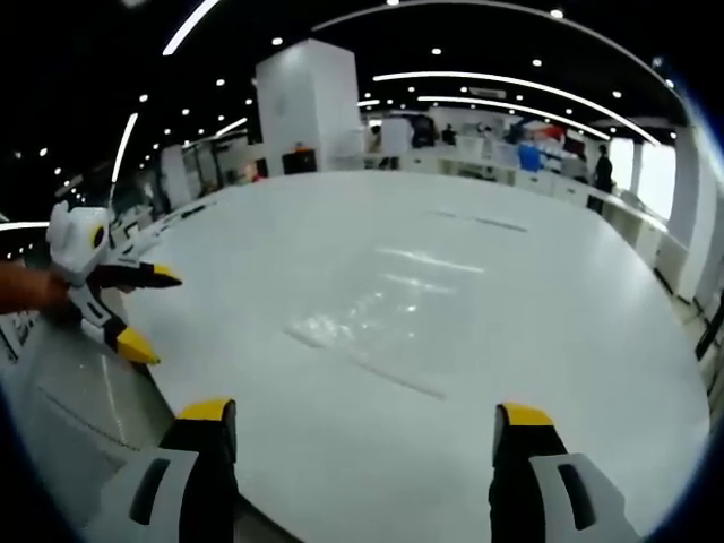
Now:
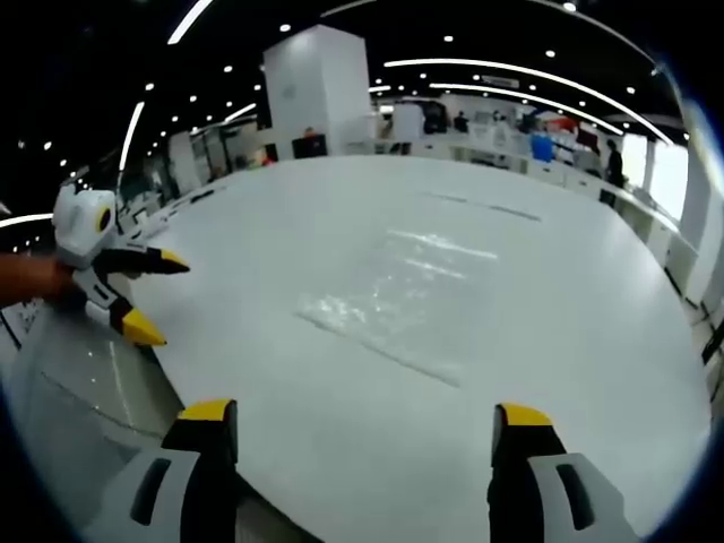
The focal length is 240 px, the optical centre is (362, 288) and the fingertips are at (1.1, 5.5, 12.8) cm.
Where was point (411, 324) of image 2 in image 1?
[399, 340]
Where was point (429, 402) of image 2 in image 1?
[417, 414]
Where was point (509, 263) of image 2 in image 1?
[497, 274]
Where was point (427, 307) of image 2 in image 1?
[414, 322]
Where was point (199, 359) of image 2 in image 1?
[193, 375]
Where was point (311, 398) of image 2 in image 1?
[303, 413]
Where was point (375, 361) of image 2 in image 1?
[363, 376]
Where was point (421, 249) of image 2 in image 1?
[408, 265]
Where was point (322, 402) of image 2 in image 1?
[314, 416]
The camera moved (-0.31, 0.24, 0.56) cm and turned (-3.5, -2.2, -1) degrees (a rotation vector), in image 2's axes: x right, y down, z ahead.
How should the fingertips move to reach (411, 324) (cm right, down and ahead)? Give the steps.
Match in image 1: (399, 340)
Lens distortion: small
Without the rotation = (399, 340) rotated by (3.5, 2.2, 1) degrees = (407, 326)
Shift in x = 407 - 411 = -4 px, too small to triangulate
Estimated depth ≈ 21.5 cm
Right of the camera ≈ 4.5 cm
Down from the camera ≈ 3.4 cm
Offset = (right, down, depth) - fingertips = (4.5, 3.4, 21.5) - (1.1, 5.5, 12.8) = (3.4, -2.1, 8.7) cm
Between the fingers? no
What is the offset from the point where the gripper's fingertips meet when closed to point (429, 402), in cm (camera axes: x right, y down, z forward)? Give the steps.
Match in image 1: (417, 414)
Lens distortion: too large to triangulate
Estimated depth ≈ 15.5 cm
Right of the camera ≈ 4.9 cm
Down from the camera ≈ 8.3 cm
Offset = (right, down, depth) - fingertips = (4.9, 8.3, 15.5) - (1.1, 5.5, 12.8) = (3.8, 2.8, 2.7) cm
Between the fingers? no
